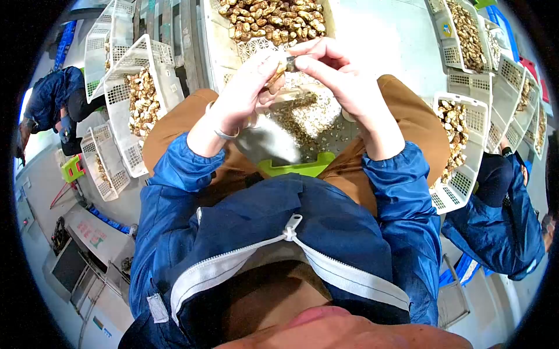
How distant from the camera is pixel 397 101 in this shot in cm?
34.2

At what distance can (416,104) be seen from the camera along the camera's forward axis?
30.7 cm

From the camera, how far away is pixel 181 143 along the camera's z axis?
24.4 cm

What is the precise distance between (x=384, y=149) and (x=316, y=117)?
0.562 meters

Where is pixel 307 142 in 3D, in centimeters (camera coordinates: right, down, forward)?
(7.9, -14.7, 79.4)

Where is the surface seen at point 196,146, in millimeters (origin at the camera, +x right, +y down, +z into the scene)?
(-140, -43, 241)

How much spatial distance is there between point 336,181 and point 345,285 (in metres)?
0.323

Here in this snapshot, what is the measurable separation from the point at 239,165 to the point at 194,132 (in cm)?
19.2

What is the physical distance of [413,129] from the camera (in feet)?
0.854

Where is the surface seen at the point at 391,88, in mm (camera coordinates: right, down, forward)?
(275, -234, 382)

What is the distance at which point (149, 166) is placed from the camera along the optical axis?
12.58 inches

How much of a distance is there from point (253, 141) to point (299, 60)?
66.6 centimetres

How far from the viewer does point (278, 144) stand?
820 mm

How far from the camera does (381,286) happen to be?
8.6cm

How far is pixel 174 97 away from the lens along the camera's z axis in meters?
0.476

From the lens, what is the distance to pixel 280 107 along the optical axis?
72.9 cm

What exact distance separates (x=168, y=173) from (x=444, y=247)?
2.172 metres
